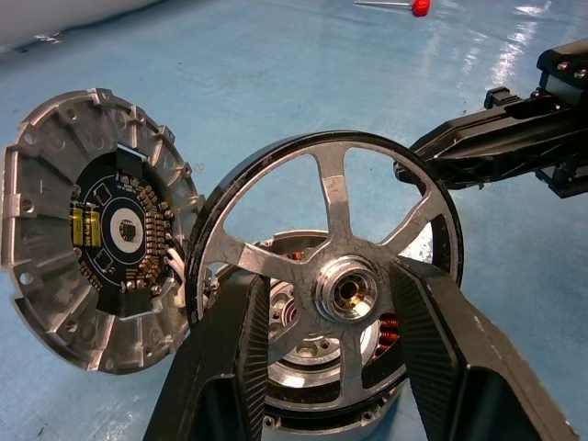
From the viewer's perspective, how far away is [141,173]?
12.7 cm

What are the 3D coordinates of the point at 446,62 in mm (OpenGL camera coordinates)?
(164, 176, -389)

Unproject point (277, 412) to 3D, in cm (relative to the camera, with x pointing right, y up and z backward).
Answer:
(-0.5, -5.7, -11.0)

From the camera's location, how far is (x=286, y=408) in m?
0.11

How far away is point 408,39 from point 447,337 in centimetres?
45.5

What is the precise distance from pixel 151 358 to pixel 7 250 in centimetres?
6.0

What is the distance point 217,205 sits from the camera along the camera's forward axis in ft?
0.28

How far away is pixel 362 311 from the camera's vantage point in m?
0.10

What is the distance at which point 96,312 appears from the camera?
10.5 cm

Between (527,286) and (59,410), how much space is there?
235mm

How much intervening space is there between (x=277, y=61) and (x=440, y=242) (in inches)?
13.34

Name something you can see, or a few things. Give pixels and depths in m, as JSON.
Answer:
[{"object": "rotor", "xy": [326, 276], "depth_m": 0.093}]

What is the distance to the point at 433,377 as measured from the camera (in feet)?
0.23

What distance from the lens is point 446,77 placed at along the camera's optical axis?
0.36m

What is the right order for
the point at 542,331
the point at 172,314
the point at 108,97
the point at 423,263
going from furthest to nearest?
the point at 542,331
the point at 172,314
the point at 108,97
the point at 423,263

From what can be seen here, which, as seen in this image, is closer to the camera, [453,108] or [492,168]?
[492,168]

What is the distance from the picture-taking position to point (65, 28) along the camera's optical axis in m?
0.43

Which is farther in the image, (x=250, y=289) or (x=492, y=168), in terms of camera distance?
(x=492, y=168)
